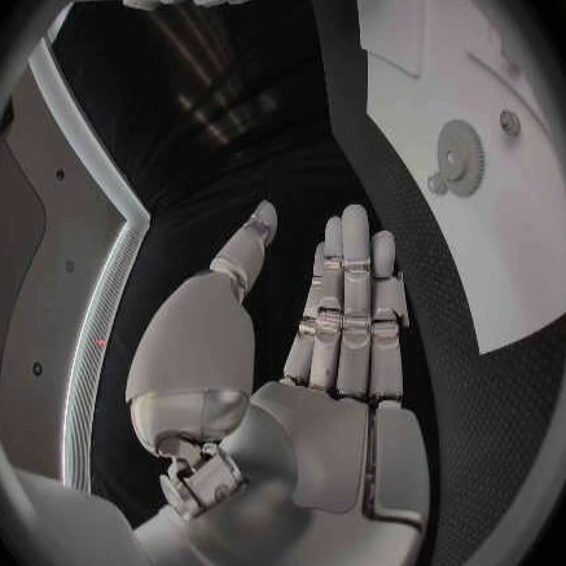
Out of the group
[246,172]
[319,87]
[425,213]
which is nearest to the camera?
[425,213]

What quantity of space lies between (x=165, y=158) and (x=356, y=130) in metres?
1.44

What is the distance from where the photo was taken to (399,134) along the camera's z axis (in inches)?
8.15

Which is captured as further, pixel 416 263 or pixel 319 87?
pixel 319 87

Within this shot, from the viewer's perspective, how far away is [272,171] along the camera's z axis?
1.03 m

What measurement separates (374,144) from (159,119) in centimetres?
135.8

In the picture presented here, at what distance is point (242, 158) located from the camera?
3.690ft

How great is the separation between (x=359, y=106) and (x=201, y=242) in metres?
1.01

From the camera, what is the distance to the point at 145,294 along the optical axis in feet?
3.63

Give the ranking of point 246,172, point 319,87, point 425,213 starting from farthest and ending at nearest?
point 246,172 → point 319,87 → point 425,213

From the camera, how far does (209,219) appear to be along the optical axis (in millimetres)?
1088

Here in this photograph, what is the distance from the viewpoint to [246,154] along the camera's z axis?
1113mm

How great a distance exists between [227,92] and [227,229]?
681mm

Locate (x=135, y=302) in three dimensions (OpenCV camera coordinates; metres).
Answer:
(-1.202, 0.127, 1.135)

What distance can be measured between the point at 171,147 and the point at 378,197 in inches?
56.21

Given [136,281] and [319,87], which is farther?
[136,281]

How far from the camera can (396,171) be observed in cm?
25.7

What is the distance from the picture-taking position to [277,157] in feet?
3.48

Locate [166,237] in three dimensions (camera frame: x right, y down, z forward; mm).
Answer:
(-956, -302, 1247)

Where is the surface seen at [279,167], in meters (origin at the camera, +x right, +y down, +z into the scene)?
(-0.020, -0.577, 1.020)

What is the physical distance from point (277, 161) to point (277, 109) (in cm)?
26.9

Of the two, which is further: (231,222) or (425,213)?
(231,222)

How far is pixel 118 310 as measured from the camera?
3.984 feet
